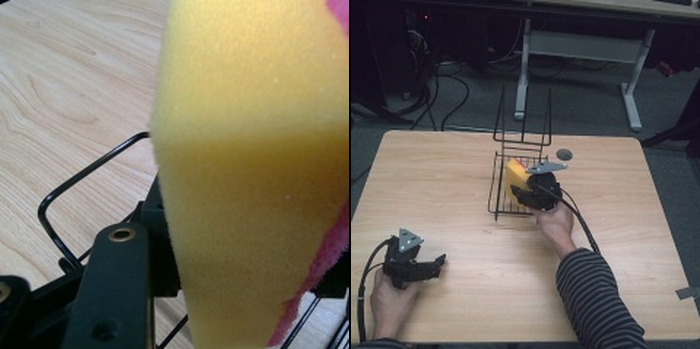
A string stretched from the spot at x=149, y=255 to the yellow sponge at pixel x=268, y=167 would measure 0.04 m.
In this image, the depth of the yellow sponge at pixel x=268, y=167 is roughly 0.04 m.
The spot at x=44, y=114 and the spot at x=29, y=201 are 0.08 m apart.
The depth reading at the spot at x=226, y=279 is 0.06 m.
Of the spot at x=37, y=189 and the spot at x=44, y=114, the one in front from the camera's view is the spot at x=37, y=189.
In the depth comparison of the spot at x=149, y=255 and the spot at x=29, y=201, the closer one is the spot at x=149, y=255.
